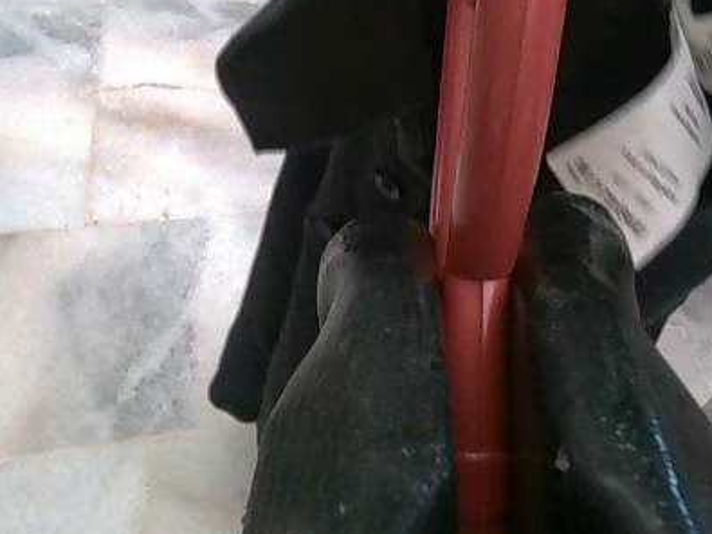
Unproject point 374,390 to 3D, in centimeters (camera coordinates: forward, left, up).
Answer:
(6.0, -0.2, -1.0)

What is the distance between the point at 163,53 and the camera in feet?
3.291

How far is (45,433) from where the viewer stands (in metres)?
0.756

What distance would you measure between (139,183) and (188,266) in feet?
0.431

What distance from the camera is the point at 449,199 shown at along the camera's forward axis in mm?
78

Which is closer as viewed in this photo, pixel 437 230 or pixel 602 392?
pixel 602 392

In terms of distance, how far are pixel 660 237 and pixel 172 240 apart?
789 millimetres

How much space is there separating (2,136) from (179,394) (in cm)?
40.8

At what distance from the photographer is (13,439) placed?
75.0 cm

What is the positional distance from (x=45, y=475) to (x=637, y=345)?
2.535 ft

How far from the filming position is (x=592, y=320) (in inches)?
2.62

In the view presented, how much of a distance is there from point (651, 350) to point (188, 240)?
0.838 meters

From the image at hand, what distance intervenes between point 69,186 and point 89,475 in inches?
13.57

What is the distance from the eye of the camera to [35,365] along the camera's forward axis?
0.787 m

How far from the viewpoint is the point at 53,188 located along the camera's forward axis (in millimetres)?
887

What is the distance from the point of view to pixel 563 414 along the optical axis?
0.199 feet

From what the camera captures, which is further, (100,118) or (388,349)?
(100,118)

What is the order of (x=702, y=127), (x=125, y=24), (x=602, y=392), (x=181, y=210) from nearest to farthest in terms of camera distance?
1. (x=602, y=392)
2. (x=702, y=127)
3. (x=181, y=210)
4. (x=125, y=24)

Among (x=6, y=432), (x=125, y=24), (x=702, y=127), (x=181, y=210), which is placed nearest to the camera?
(x=702, y=127)

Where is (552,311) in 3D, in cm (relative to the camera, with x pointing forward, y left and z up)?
(7.0, -1.9, -0.4)

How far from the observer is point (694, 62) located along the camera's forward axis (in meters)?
0.116

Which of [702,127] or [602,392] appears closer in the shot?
[602,392]

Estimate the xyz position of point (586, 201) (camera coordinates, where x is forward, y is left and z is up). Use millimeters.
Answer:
(84, -27, 8)
